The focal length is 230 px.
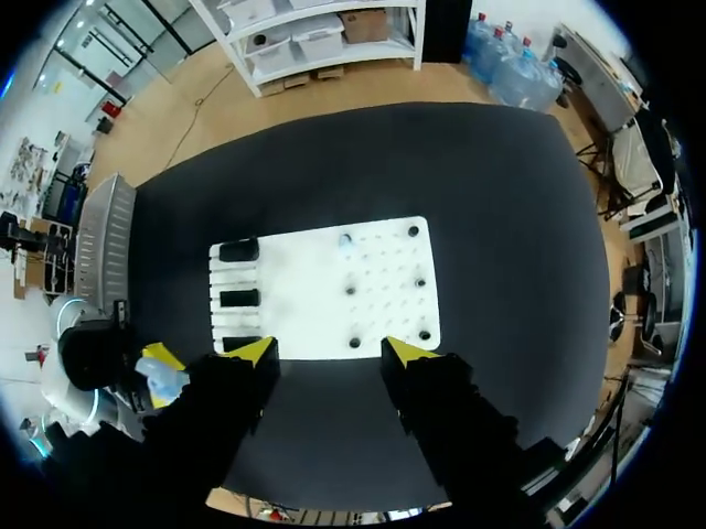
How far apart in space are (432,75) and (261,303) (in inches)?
66.90

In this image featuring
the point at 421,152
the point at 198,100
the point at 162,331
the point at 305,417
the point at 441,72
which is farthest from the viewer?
the point at 198,100

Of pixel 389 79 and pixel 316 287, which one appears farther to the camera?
pixel 389 79

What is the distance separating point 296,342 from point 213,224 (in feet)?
0.706

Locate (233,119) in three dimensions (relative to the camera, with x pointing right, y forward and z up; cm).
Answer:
(-74.8, 132.2, 97.8)

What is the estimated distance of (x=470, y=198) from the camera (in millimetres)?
264

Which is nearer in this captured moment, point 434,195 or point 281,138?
point 434,195

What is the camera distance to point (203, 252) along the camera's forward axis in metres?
0.315

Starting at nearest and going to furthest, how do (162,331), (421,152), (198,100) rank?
(421,152), (162,331), (198,100)

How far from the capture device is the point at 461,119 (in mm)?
282

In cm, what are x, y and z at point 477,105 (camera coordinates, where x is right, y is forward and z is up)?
(23.5, 28.2, 25.9)

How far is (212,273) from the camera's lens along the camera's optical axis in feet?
0.982

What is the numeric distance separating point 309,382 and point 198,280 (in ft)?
0.727

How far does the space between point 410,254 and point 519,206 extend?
0.182m

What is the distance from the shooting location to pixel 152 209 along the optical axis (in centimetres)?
35.6

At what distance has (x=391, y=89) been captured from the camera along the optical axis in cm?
115.2

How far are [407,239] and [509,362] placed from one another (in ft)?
0.715

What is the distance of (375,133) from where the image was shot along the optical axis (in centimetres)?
29.9

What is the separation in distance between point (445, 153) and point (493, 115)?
0.489 ft

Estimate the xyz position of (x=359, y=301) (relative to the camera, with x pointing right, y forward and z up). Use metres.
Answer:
(0.023, 0.263, -0.050)

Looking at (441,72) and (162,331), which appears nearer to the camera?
(162,331)

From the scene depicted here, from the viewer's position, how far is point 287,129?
327mm

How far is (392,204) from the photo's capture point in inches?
11.01
